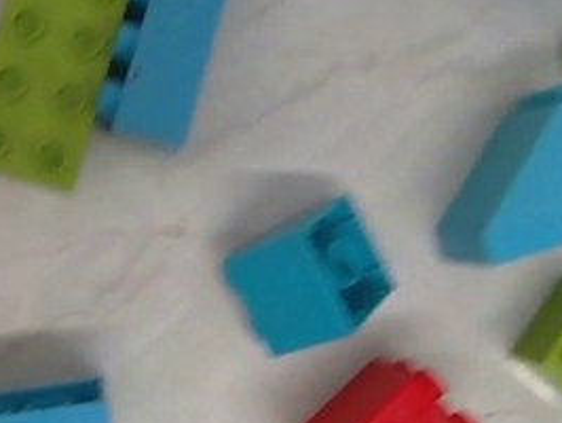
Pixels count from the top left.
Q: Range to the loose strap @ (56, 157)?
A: loose strap not found
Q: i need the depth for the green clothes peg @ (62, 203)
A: no green clothes peg visible
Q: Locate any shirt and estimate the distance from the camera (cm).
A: can't see any shirt
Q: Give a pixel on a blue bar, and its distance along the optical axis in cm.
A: (176, 22), 21.2 centimetres
